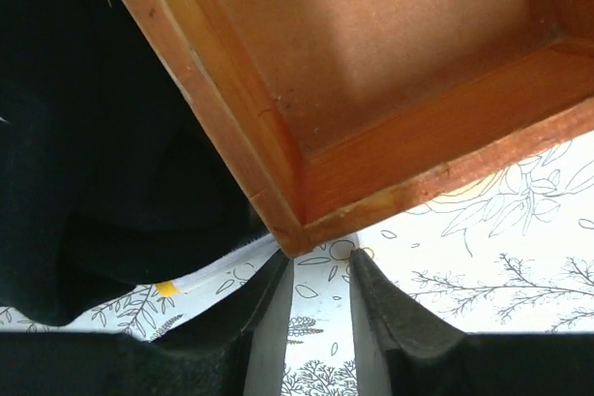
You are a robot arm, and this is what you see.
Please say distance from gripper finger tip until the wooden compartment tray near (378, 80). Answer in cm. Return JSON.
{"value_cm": 6.4}
